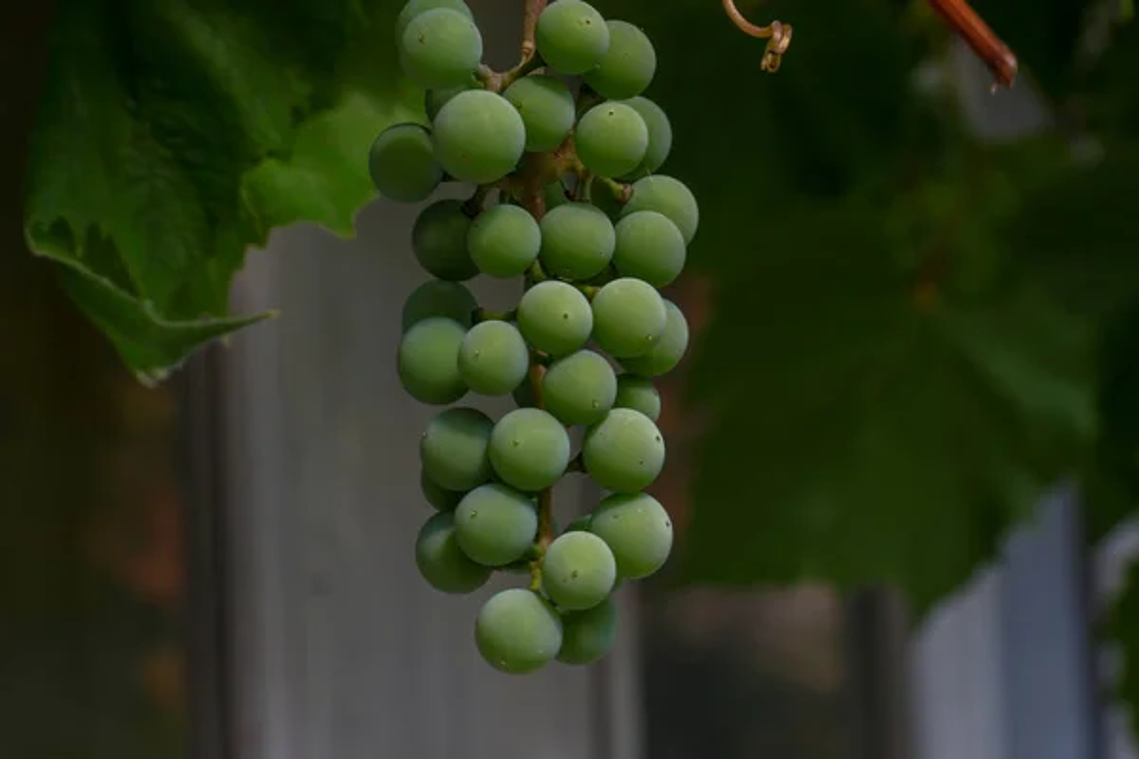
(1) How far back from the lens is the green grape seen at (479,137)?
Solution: 250 millimeters
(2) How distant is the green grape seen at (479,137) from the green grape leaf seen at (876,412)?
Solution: 250 millimeters
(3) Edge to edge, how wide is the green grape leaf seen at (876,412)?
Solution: 112 millimeters
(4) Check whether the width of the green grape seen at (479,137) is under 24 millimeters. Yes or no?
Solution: Yes
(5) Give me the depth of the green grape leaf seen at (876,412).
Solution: 476 millimeters
